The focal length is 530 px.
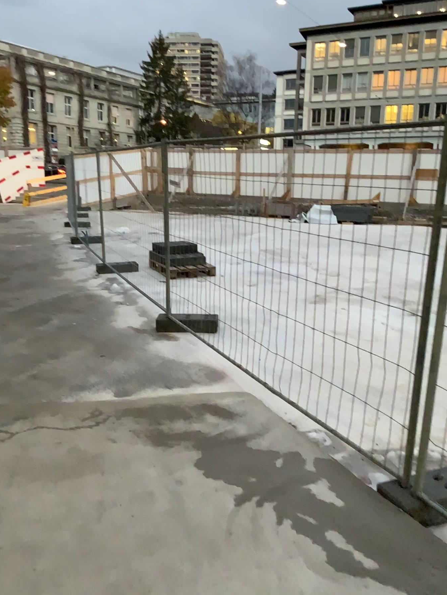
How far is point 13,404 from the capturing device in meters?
3.89

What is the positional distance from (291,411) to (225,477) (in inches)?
38.1

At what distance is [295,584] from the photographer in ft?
6.90

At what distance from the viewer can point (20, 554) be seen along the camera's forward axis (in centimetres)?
226

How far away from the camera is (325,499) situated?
106 inches

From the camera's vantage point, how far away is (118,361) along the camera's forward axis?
476 centimetres

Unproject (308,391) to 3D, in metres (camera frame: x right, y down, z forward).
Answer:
(0.57, 0.64, 3.56)

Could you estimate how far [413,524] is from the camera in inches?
97.9

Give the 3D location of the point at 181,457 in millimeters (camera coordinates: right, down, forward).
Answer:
(-252, 945, 3145)

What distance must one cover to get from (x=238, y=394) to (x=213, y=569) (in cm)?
194

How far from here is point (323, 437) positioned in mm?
3454

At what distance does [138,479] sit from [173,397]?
117 cm

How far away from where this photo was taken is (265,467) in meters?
3.04

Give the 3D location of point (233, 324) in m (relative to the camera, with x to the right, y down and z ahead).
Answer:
(0.08, 0.23, 4.44)

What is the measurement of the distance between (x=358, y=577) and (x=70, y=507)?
1.39m

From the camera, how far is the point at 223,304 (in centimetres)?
458

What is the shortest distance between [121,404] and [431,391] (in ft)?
7.29

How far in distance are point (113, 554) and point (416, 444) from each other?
152 centimetres
